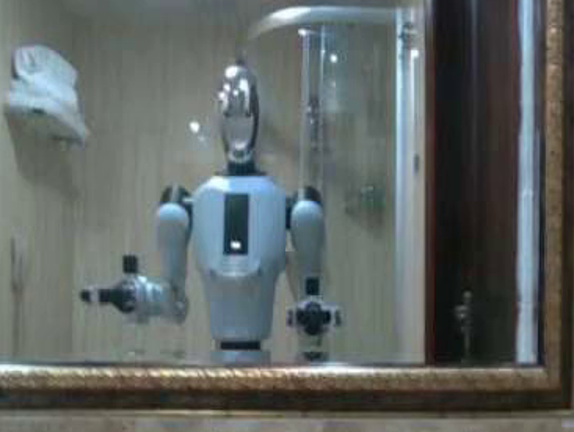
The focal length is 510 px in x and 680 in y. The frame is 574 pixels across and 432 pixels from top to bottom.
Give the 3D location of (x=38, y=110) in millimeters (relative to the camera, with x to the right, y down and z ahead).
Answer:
(-986, -306, 2120)

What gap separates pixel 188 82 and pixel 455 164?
58.52 inches

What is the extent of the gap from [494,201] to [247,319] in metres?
0.729

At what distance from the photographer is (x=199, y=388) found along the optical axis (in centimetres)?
67.9

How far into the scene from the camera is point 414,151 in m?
2.001

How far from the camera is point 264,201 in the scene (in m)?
1.404

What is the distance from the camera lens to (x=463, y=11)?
64.90 inches

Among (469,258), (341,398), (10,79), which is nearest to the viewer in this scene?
(341,398)

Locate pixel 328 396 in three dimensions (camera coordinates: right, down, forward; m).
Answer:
(0.056, 0.183, 0.670)

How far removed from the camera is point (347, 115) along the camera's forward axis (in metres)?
2.278

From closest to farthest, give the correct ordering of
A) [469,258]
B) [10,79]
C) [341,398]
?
1. [341,398]
2. [469,258]
3. [10,79]

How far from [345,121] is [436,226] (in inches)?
30.51

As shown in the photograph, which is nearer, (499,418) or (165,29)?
(499,418)

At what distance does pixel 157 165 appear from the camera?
8.500ft

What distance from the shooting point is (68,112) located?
7.294ft

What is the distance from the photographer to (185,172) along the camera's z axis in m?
2.554

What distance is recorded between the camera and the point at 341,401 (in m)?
0.670

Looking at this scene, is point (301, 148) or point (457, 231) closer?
point (457, 231)

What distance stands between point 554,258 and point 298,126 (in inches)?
67.78

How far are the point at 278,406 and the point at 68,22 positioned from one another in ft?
7.580

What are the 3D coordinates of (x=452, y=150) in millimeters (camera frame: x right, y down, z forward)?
(531, -156, 1632)

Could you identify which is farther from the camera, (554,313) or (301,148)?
(301,148)

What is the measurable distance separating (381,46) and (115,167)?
4.435 ft
